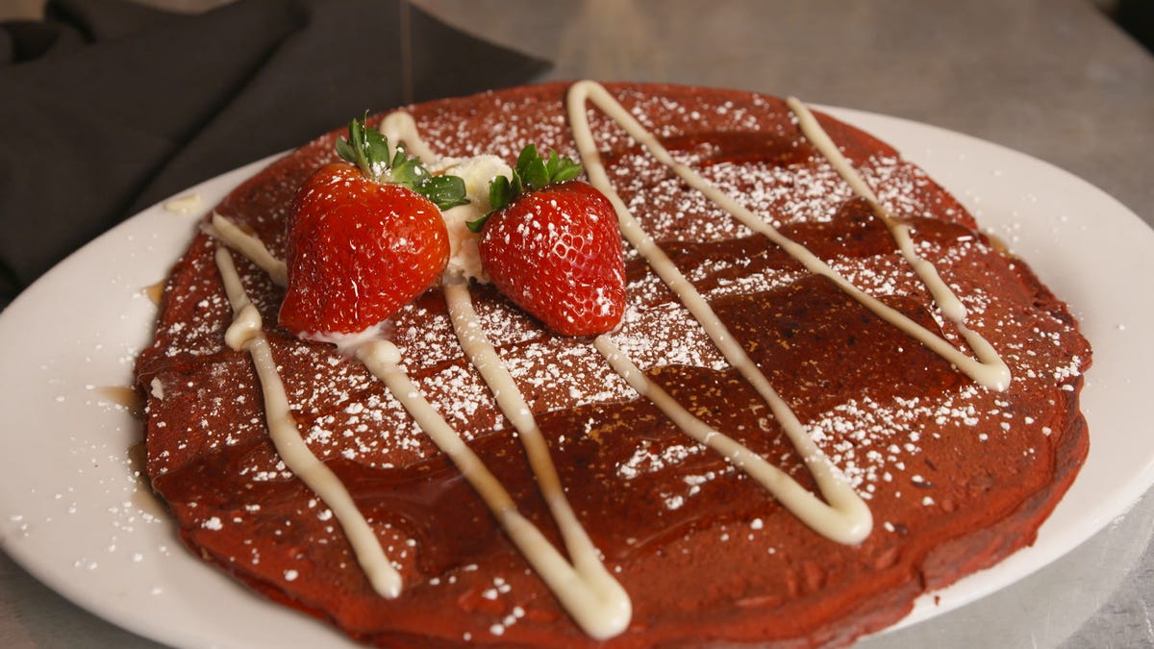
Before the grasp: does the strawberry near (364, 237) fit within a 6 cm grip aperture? Yep.
